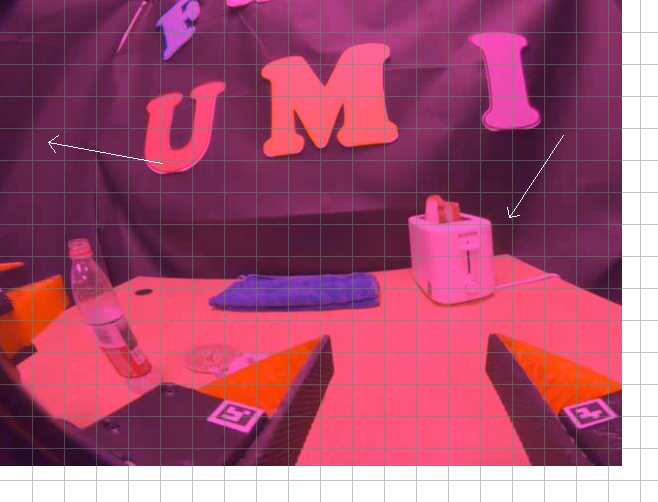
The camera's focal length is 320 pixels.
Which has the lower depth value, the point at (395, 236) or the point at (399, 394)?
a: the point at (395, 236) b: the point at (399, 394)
b
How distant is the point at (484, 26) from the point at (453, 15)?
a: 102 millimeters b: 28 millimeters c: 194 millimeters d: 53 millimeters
a
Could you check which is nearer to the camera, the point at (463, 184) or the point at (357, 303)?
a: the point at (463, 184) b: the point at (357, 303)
b
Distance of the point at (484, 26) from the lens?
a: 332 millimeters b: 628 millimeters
b
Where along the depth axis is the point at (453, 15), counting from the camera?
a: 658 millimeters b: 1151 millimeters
a
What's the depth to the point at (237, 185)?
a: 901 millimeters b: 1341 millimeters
a
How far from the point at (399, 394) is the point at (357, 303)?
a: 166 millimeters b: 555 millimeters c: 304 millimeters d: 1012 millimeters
c
